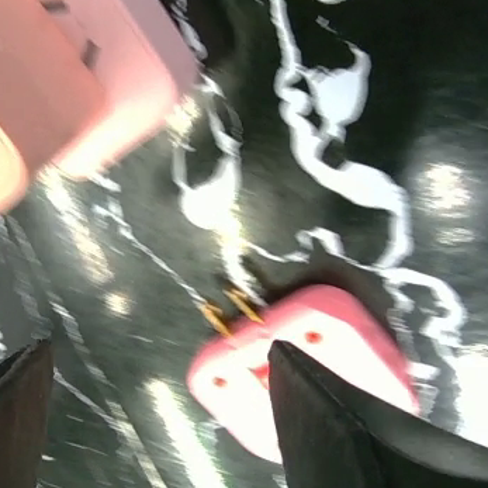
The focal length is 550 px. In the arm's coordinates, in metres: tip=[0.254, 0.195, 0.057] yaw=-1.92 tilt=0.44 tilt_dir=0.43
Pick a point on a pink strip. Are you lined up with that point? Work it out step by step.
Pink strip: pixel (120, 3)
Spot straight below the gripper: (206, 265)
Gap right in the picture ≈ -0.013 m
Gap up in the picture ≈ 0.083 m
Picture right, in the arm's axes = (cos(yaw), sin(yaw)) = (cos(-1.92), sin(-1.92)) = (-0.342, -0.940)
Picture up, in the arm's axes = (-sin(yaw), cos(yaw)) = (0.940, -0.342)
Move = gap right · picture right + gap up · picture up = -0.013 · (-0.342, -0.940) + 0.083 · (0.940, -0.342) = (0.082, -0.016) m
Target = tip + move = (0.254, 0.195) + (0.082, -0.016) = (0.336, 0.179) m
Distance to move = √(0.082² + (-0.016)²) = 0.084 m
Lined up (within 0.02 m)? 0.084 ≥ 0.02, so no
